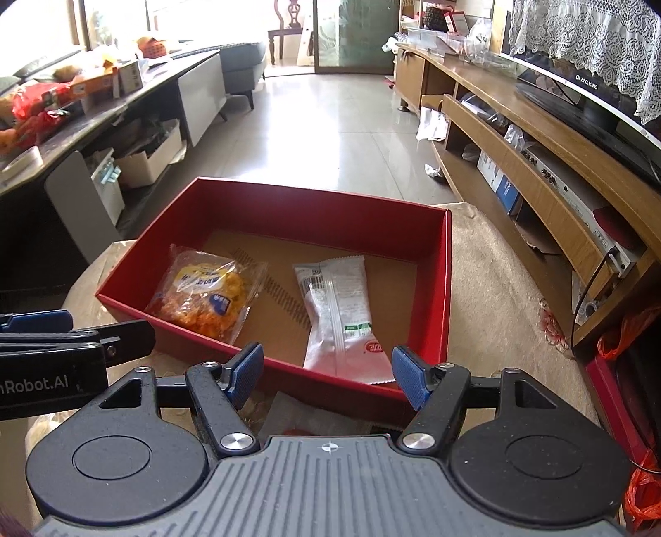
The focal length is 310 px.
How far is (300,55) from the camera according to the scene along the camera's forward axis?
7.591ft

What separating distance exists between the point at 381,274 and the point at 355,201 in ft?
0.244

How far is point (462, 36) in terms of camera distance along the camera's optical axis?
0.819 meters

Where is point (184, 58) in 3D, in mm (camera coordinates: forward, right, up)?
(1051, -689, 1047)

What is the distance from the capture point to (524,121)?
37.6 cm

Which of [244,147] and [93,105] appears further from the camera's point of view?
[244,147]

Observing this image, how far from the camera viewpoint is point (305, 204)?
297 mm

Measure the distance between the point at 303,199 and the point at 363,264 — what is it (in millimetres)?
86

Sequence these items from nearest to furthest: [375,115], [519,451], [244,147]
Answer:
[519,451] < [244,147] < [375,115]

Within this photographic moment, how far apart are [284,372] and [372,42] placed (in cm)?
277.9

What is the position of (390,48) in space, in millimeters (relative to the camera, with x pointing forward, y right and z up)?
(1440, 363, 1391)

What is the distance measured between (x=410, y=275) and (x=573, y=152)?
0.320m

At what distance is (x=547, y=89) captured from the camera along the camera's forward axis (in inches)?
25.26

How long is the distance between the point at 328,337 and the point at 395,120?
1392 mm

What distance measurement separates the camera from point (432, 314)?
22.6 cm

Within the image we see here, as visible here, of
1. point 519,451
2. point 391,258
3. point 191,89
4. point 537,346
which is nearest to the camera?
point 519,451

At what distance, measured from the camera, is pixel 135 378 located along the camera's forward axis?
2.93 inches

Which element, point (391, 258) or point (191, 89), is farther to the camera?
point (191, 89)

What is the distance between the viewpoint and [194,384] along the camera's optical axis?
0.078m

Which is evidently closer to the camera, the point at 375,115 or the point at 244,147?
the point at 244,147

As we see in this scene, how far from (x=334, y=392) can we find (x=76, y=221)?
0.506 m

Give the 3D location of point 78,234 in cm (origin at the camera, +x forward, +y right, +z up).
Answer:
(38.8, -42.7, 7.7)

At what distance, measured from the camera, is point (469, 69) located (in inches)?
27.54
